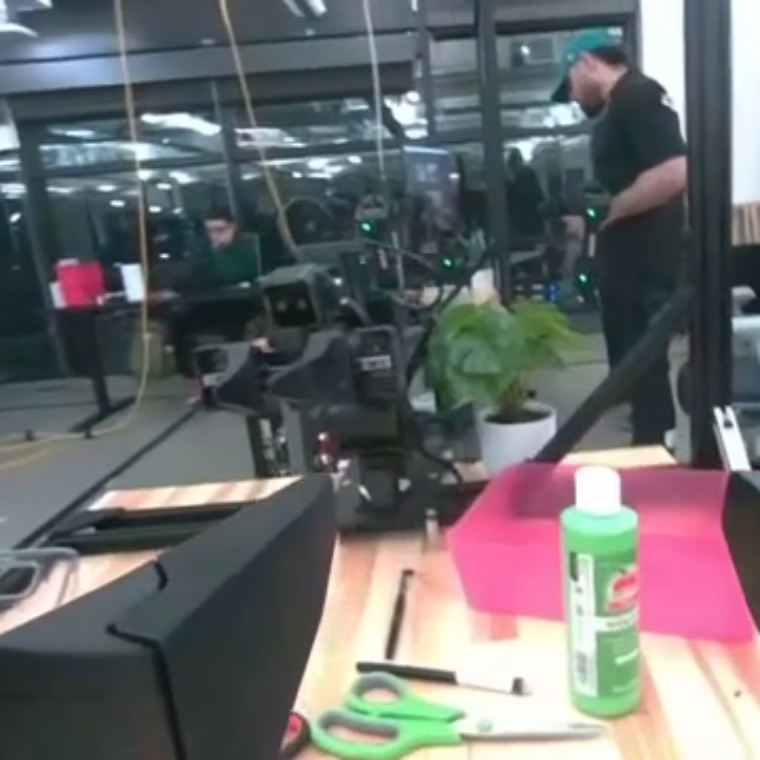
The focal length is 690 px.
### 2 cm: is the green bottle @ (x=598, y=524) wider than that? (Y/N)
Y

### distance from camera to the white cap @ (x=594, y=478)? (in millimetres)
Somewhere near 439 mm.

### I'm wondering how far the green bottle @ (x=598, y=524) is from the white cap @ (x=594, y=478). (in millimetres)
It's about 29 mm.

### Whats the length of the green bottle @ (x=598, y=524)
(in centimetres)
Somewhere around 16.9 cm.

